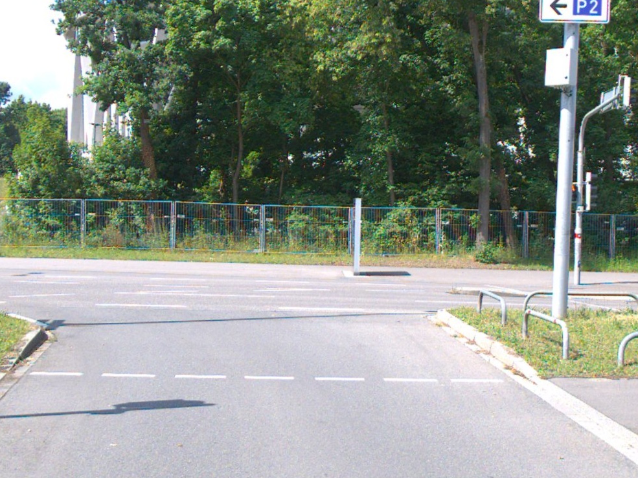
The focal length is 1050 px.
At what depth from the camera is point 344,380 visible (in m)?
10.4

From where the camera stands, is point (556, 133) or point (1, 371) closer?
point (1, 371)

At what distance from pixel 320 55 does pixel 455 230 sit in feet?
29.0

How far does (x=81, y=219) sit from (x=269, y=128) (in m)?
9.55

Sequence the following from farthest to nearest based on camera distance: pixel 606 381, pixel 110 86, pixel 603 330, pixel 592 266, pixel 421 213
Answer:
pixel 421 213, pixel 110 86, pixel 592 266, pixel 603 330, pixel 606 381

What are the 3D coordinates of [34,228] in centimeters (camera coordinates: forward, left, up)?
(4225, 1142, 41)

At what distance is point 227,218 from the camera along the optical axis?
162ft

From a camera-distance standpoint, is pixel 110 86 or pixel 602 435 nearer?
pixel 602 435

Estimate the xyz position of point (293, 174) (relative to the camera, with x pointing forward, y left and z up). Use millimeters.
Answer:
(45636, 1133, 2697)

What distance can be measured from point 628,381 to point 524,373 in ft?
3.58

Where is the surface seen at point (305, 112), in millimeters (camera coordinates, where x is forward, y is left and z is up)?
(41926, 552, 4843)

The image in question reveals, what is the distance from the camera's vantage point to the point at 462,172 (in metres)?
43.0

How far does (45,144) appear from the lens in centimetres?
4254

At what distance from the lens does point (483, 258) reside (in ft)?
129

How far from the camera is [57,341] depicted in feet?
41.9

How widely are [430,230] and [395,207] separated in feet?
5.55

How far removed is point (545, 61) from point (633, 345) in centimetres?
3454

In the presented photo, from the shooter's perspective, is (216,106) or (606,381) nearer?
(606,381)

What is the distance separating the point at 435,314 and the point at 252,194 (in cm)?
3038

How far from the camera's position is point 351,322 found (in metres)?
15.5

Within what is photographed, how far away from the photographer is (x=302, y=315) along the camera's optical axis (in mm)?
16209

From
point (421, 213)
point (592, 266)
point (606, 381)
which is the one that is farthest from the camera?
point (421, 213)

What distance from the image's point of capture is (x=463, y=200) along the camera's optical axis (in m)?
44.8
